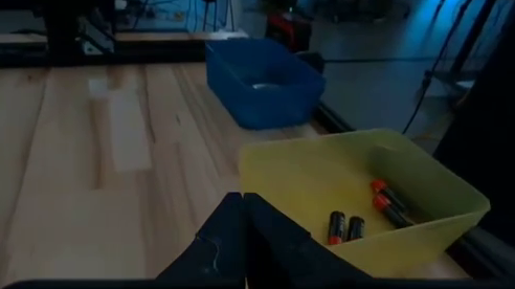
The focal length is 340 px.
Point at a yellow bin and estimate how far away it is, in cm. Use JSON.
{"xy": [311, 175], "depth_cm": 35.3}
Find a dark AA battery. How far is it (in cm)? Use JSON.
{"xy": [336, 222], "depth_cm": 32.0}
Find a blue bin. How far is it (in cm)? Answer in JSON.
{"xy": [241, 62], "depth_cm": 57.8}
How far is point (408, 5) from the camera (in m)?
4.59
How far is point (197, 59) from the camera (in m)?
0.65
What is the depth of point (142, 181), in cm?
36.3
